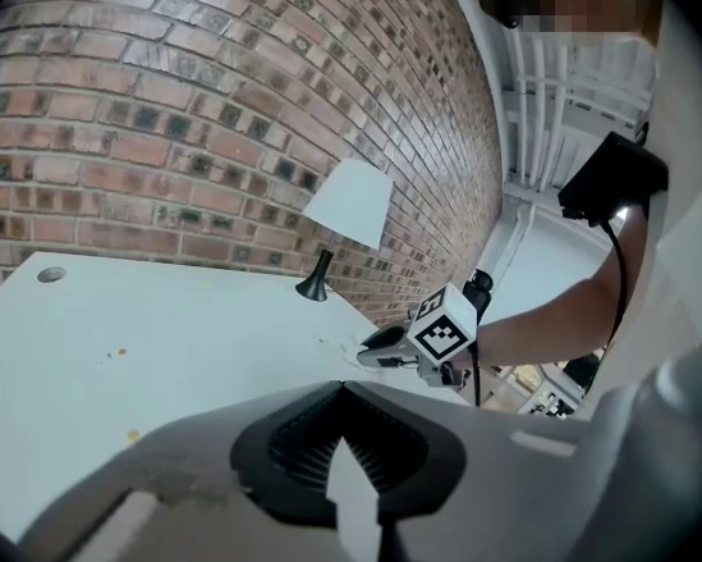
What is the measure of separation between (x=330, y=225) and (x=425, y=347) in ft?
0.971

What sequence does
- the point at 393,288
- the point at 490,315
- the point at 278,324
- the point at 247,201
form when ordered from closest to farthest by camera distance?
the point at 278,324 → the point at 247,201 → the point at 393,288 → the point at 490,315

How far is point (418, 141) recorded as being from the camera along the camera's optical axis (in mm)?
699

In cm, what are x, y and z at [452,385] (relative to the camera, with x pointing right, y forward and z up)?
(16.8, 27.9, -17.1)

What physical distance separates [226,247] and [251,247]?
65mm

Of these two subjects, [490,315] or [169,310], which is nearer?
[169,310]

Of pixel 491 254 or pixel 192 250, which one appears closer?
pixel 192 250

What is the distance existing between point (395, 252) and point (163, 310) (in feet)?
3.097

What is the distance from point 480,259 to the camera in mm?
2760

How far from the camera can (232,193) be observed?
0.378m

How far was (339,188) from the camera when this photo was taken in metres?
0.408

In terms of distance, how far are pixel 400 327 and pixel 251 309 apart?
0.946 feet

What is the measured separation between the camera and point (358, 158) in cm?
56.0

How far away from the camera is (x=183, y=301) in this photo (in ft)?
0.887

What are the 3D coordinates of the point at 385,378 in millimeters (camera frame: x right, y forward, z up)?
(67, 344, -184)

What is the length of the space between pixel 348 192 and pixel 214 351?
0.392 meters

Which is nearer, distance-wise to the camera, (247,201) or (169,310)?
(169,310)

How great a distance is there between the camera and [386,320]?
4.433 feet

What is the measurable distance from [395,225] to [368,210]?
485 millimetres

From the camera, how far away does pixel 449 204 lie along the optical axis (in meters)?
1.164

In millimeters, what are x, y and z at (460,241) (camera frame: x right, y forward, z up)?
(1041, 1701, 374)

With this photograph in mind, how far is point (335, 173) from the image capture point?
42.4cm

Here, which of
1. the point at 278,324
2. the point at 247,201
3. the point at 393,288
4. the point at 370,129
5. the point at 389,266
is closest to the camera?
the point at 278,324
